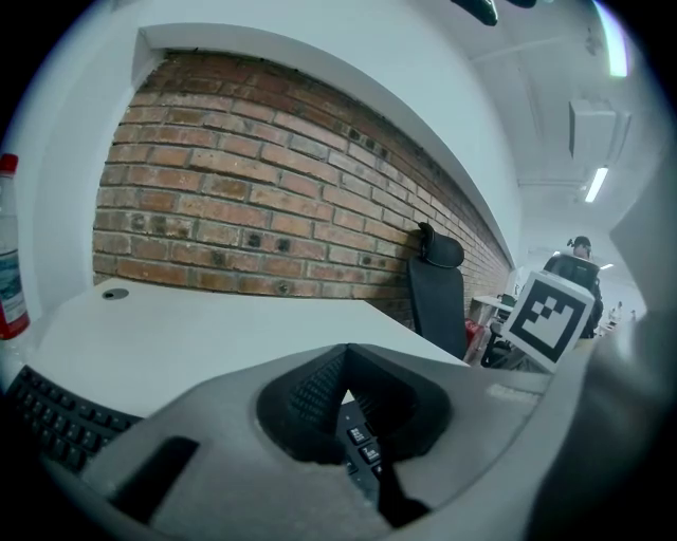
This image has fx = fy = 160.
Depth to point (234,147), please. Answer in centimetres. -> 30.0
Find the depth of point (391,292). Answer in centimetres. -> 66.0
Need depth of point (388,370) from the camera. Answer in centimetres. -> 6.9
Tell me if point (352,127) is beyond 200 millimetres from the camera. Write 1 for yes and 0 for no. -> 1
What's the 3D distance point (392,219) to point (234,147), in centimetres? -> 56.1
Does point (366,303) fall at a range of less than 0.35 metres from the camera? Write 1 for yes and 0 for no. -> 0
